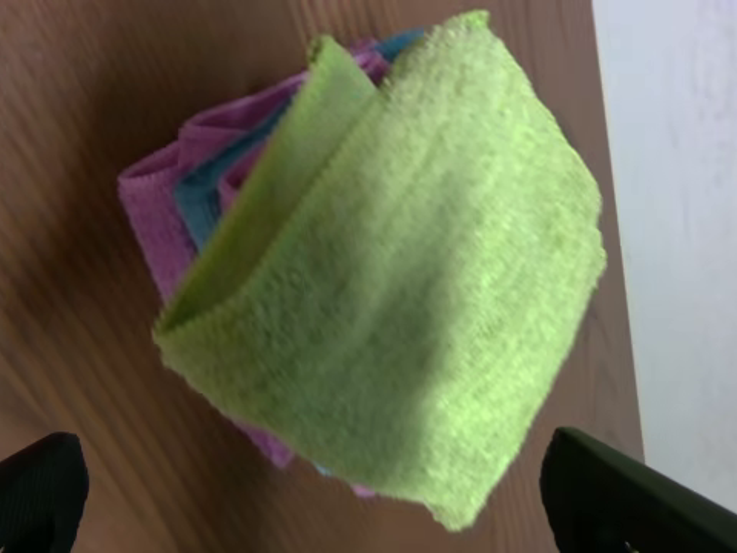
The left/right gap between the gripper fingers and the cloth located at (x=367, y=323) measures 1.8 centimeters right.
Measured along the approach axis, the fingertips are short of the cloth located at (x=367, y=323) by 4.6 centimeters.
